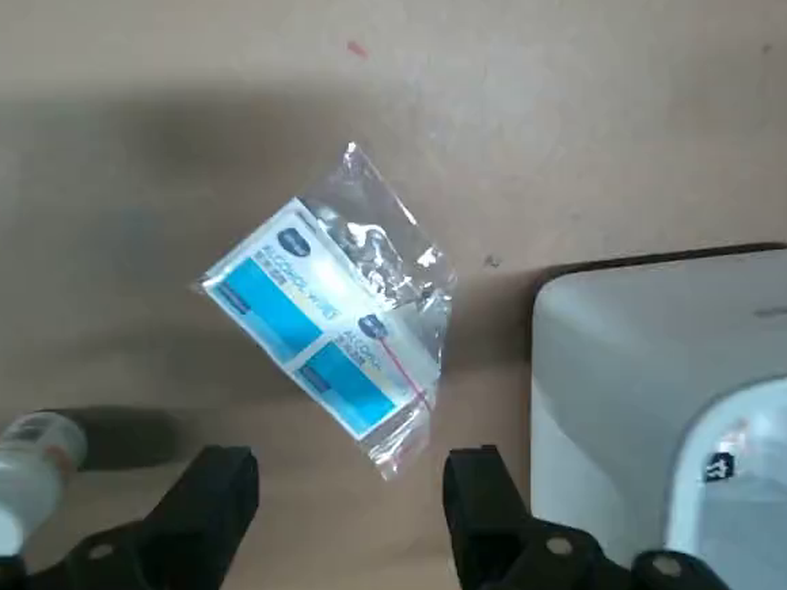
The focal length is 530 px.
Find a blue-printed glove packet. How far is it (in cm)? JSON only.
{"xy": [341, 286], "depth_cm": 22.7}
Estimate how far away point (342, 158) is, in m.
0.211
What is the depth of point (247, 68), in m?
0.197
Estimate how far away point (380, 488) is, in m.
0.262
